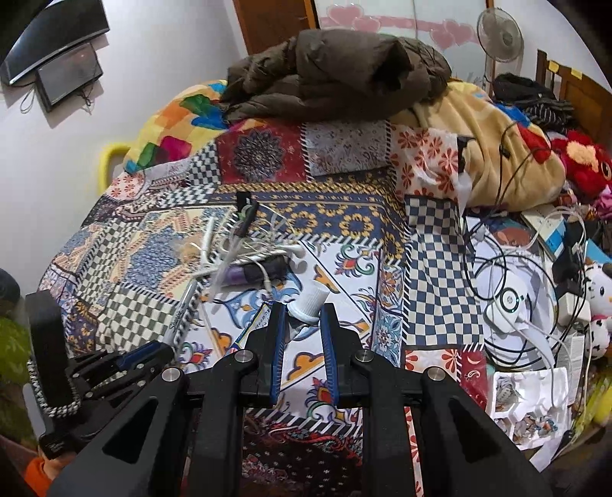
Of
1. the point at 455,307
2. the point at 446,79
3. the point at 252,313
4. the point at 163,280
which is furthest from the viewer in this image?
the point at 446,79

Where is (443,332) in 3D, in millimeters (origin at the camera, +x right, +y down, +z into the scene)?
(182, 99, 245)

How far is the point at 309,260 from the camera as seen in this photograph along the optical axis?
26.9 cm

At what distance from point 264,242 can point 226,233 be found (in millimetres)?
75

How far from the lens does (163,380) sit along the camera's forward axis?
2.26 inches

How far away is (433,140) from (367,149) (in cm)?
11.9

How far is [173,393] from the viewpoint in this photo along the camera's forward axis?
0.05m

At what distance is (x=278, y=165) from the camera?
1.445ft

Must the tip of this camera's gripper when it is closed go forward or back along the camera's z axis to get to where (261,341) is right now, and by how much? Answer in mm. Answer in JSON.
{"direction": "back", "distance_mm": 44}

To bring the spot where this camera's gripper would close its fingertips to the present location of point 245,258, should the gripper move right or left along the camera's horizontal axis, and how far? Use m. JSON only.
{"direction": "left", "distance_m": 0.060}

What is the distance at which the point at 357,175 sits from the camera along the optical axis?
15.30 inches

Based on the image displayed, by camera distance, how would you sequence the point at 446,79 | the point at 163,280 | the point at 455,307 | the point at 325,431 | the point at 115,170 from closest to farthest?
the point at 325,431
the point at 455,307
the point at 163,280
the point at 446,79
the point at 115,170

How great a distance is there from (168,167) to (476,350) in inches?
31.57

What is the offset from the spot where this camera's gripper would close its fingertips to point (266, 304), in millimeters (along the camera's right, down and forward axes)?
(-36, 18, 117)

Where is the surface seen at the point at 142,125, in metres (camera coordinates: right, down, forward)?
(-1.047, -0.855, 1.152)

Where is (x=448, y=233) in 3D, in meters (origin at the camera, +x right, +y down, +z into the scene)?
(0.238, -0.032, 0.320)

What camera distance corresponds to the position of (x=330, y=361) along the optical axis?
7.8 centimetres

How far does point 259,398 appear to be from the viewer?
0.06 m

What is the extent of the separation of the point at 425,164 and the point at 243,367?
356 millimetres

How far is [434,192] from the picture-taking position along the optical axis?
0.979 feet

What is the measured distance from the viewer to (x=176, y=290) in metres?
0.28

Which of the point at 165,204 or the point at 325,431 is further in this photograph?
the point at 165,204

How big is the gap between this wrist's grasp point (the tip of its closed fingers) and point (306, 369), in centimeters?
9.7

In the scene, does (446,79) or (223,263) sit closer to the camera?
(223,263)

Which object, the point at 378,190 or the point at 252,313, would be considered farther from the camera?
the point at 378,190

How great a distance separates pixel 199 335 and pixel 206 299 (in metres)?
0.05

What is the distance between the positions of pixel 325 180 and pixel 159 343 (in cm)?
36.3
